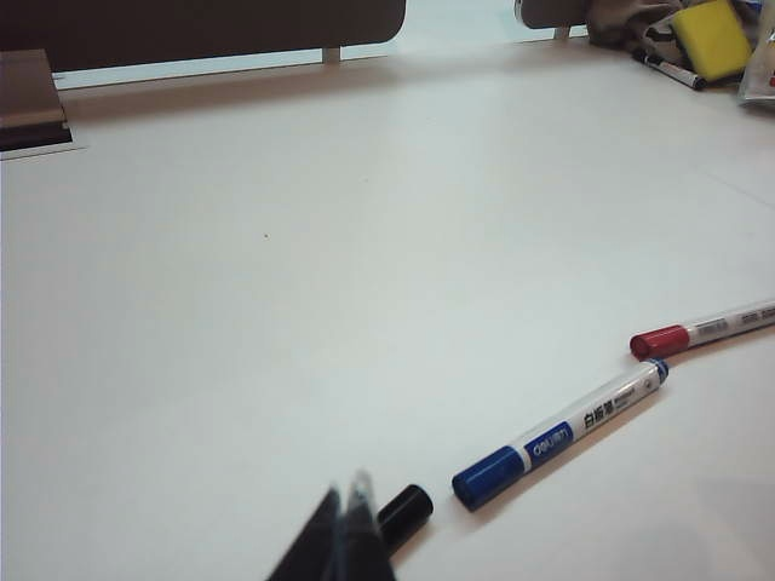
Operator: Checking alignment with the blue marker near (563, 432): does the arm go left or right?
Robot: Right.
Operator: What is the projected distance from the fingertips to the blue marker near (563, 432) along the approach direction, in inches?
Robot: 5.2 in.
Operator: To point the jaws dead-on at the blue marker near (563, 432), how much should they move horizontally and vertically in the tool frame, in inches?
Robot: Right by 3.4 in, down by 4.2 in.
